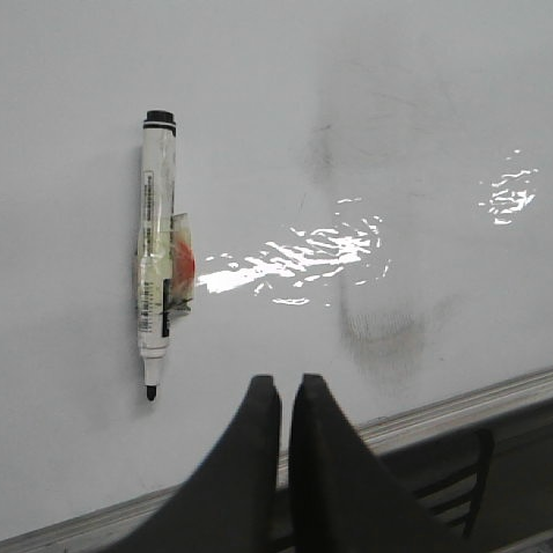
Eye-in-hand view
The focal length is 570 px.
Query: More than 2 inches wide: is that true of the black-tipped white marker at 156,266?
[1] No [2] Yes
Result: [1] No
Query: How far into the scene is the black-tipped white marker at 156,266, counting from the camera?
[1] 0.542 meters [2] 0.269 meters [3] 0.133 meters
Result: [2] 0.269 meters
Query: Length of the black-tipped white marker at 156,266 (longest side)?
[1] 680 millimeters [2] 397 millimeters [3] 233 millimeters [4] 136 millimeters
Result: [4] 136 millimeters
